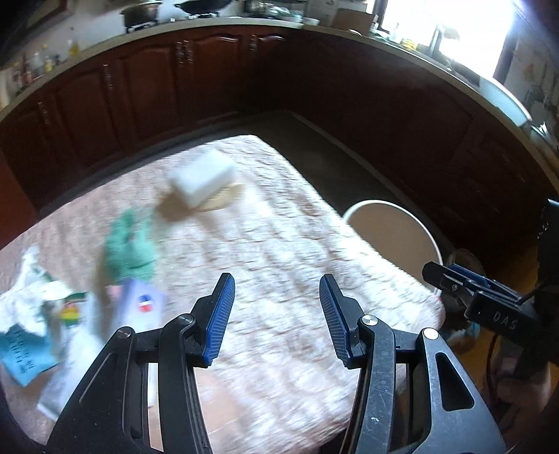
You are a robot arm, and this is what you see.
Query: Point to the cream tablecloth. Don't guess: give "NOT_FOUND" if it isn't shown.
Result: x=273, y=244
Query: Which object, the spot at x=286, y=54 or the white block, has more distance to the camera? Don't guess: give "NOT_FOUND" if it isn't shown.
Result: the spot at x=286, y=54
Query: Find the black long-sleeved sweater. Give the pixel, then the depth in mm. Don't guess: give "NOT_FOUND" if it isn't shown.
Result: NOT_FOUND
